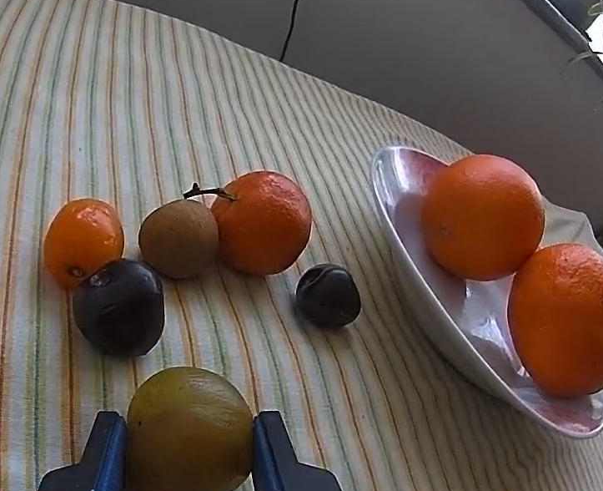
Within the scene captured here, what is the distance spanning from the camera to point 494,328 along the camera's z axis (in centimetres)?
26.0

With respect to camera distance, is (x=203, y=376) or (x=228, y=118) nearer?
(x=203, y=376)

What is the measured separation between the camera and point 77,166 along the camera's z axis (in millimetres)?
176

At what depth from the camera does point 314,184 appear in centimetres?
26.1

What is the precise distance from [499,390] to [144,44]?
0.253 m

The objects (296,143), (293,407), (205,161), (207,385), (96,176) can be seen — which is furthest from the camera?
(296,143)

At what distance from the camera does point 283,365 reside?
0.529 feet

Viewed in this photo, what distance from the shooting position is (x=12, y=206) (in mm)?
146

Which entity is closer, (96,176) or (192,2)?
(96,176)

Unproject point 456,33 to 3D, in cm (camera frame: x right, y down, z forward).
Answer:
(19.0, -24.5, 54.7)

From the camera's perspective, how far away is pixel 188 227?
16.1 cm

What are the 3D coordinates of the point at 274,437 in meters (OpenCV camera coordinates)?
(-0.005, 0.041, 0.105)

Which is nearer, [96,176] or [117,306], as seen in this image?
[117,306]

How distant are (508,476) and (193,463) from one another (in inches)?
6.05

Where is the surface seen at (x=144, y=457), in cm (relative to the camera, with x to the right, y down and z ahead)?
(-3.3, 4.6, 10.1)

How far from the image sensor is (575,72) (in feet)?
2.061

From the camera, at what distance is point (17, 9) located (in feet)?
0.764

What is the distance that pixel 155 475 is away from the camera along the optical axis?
0.331ft

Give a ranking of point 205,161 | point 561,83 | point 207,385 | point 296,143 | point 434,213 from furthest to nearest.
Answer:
point 561,83
point 296,143
point 434,213
point 205,161
point 207,385

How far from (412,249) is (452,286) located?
3.1 cm

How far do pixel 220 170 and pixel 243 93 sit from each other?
88 millimetres

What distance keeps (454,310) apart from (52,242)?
0.621 ft

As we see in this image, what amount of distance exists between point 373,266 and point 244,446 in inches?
5.59
